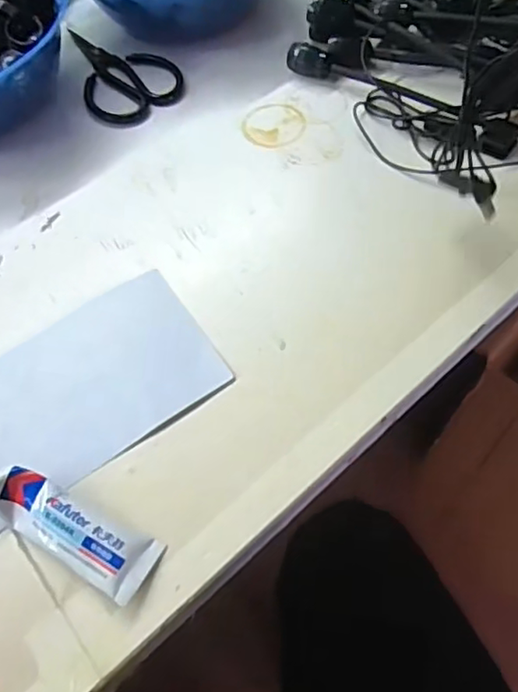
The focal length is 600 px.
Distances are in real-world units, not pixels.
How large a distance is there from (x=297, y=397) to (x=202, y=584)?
0.126m

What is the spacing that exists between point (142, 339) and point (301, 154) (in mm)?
216

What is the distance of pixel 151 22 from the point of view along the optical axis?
55.0 cm

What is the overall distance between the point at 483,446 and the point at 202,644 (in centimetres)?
42.3

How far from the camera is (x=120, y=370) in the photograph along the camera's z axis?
0.420 m

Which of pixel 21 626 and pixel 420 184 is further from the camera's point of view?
pixel 420 184

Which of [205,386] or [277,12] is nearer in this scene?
[205,386]

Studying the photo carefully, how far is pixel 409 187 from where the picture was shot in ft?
1.556

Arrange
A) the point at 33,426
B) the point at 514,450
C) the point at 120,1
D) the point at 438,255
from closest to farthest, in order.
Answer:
the point at 33,426, the point at 438,255, the point at 120,1, the point at 514,450

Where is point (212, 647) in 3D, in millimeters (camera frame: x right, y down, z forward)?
(-57, 371, 776)

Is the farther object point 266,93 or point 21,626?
point 266,93

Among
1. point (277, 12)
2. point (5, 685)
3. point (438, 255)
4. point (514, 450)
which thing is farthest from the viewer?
point (514, 450)

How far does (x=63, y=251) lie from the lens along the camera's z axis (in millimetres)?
479

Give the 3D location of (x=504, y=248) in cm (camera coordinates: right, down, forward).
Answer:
(18.6, -7.3, 44.1)

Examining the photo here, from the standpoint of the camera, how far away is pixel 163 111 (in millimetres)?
553

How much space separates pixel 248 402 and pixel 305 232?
15.0 cm

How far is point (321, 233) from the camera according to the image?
0.469 meters

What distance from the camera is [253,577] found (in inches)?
32.14

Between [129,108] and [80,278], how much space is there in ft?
0.645

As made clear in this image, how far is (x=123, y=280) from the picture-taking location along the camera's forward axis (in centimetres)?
46.3

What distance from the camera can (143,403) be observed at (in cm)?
41.0

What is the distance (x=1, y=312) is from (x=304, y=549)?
1.247 ft

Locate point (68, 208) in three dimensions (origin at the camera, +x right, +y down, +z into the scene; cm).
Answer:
(-16.1, -11.7, 50.6)
